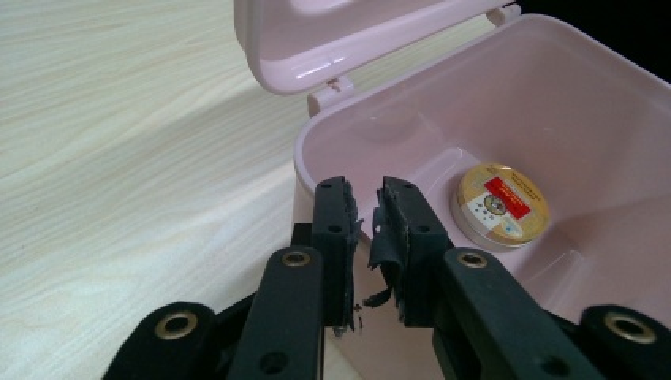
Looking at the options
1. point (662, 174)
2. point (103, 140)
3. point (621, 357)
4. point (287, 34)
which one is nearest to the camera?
point (621, 357)

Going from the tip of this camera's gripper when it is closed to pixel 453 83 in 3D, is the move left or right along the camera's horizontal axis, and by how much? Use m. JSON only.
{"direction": "right", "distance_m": 0.065}

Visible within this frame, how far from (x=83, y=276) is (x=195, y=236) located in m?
0.07

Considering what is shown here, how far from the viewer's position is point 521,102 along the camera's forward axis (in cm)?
25.7

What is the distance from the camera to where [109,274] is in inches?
8.19

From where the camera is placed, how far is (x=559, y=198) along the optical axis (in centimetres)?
27.2

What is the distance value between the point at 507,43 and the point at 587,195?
0.13 meters

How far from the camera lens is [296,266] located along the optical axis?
69mm

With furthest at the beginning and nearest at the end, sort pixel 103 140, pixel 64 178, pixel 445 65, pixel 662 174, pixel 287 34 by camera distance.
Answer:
pixel 103 140, pixel 64 178, pixel 662 174, pixel 445 65, pixel 287 34

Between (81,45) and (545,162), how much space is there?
41.5 cm

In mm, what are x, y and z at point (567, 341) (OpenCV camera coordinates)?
(35, 23, 51)

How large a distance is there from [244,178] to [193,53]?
0.16 meters

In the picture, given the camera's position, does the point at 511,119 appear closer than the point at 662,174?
No

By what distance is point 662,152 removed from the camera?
21.0cm

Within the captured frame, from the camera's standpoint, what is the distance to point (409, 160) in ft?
0.89

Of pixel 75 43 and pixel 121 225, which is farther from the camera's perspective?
pixel 75 43

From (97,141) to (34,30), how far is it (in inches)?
6.09

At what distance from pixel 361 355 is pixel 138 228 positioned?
0.537ft

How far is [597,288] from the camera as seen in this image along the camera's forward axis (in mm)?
248

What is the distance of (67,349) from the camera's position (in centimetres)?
18.3

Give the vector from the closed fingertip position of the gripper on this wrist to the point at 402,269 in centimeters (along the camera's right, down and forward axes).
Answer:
(0.6, 1.1, -3.4)

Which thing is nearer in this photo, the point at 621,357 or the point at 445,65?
the point at 621,357

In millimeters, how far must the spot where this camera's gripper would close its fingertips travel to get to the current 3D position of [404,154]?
148

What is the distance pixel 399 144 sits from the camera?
23.0 cm

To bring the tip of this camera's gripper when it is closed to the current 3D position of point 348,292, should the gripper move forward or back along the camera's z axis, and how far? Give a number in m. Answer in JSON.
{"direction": "back", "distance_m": 0.033}

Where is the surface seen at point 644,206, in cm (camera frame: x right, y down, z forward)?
(20.7, 1.1, 22.8)

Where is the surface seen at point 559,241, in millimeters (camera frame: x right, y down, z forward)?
(180, 41, 273)
